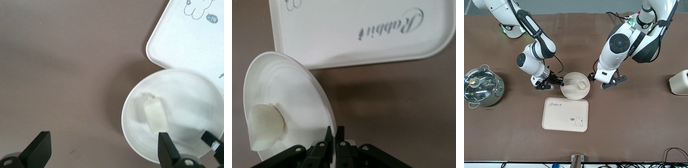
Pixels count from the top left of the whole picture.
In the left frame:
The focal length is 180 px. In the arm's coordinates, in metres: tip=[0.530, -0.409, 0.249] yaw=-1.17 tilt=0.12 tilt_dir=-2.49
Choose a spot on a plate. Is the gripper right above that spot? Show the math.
Plate: at (190, 100)
Where the gripper would land: (108, 79)
Gap right in the image ≈ 0.187 m
Gap up in the image ≈ -0.053 m
Image right, in the arm's axes = (cos(yaw), sin(yaw)) = (cos(-1.17), sin(-1.17)) = (0.390, -0.921)
Image up, in the arm's axes = (-sin(yaw), cos(yaw)) = (0.921, 0.390)
Move = gap right × image right + gap up × image up = 0.187 × (0.390, -0.921) + (-0.053) × (0.921, 0.390) = (0.024, -0.193) m
Goal = tip + move = (0.530, -0.409) + (0.024, -0.193) = (0.554, -0.602) m
Distance to move = √(0.024² + (-0.193)²) = 0.194 m
Lined up (within 0.02 m)? 0.194 ≥ 0.02, so no
